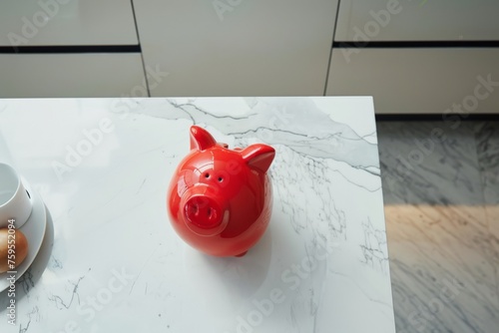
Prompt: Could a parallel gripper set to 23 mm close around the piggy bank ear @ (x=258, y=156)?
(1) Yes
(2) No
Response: (2) No

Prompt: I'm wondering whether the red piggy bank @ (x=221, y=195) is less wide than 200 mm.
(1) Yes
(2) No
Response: (1) Yes

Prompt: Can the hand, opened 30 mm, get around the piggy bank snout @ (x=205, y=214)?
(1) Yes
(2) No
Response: (2) No

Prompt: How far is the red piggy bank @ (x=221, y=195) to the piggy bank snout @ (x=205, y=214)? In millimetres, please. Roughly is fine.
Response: 30 mm

